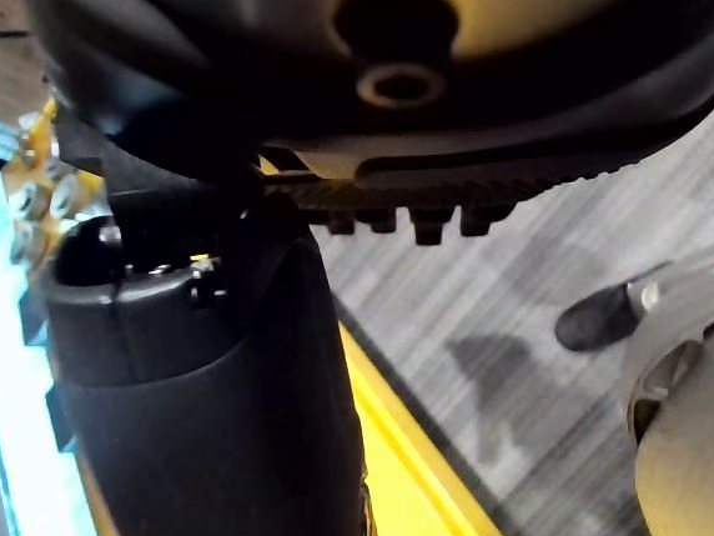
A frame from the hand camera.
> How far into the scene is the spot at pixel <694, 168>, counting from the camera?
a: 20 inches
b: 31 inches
a
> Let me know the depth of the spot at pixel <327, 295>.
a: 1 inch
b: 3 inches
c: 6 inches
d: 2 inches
b
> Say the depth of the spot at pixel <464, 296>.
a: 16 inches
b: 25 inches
b
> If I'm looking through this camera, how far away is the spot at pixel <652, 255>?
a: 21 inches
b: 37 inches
a
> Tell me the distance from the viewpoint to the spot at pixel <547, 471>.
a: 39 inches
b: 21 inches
b
